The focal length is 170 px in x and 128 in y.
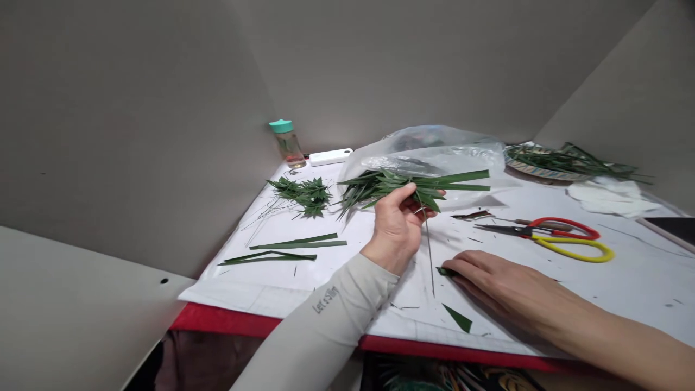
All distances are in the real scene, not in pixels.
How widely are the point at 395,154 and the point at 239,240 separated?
0.375m

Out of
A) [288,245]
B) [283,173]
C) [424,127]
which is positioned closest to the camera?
[288,245]

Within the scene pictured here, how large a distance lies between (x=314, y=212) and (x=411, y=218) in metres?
0.193

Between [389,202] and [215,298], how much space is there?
289mm

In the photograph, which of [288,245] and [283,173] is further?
[283,173]

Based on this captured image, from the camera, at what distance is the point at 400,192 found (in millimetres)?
211

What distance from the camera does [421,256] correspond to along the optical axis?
0.269 metres

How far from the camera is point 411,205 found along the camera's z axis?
250 mm

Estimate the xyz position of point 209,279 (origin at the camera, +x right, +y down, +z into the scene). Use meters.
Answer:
(-0.199, 0.173, 0.262)

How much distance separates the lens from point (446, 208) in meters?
0.340

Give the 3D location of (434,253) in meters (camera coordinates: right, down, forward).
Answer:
(0.152, 0.123, 0.273)

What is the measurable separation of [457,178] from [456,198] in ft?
0.445

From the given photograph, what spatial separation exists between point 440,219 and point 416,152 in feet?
0.613

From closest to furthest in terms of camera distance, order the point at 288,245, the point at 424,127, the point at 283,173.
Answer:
the point at 288,245 → the point at 424,127 → the point at 283,173

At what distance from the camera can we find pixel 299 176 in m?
0.518

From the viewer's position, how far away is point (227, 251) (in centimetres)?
30.6

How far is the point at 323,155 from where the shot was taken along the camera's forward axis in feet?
1.860

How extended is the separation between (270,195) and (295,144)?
0.235 meters

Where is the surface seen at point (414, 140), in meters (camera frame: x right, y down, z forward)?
(0.177, -0.168, 0.398)

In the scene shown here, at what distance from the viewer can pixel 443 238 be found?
292mm

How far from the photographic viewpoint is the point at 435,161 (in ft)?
1.046

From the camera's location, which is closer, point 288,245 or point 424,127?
point 288,245
